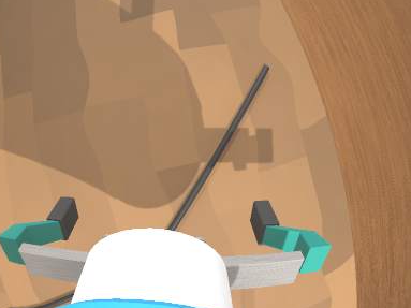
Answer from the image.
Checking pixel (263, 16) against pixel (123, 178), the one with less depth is pixel (123, 178).
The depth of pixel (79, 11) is 191 millimeters.
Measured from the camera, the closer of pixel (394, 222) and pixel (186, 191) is pixel (186, 191).
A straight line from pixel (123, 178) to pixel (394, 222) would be 1234 millimeters long.
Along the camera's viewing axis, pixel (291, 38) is 214 millimeters out.
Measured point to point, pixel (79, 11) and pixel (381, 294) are 1430 millimeters apart.
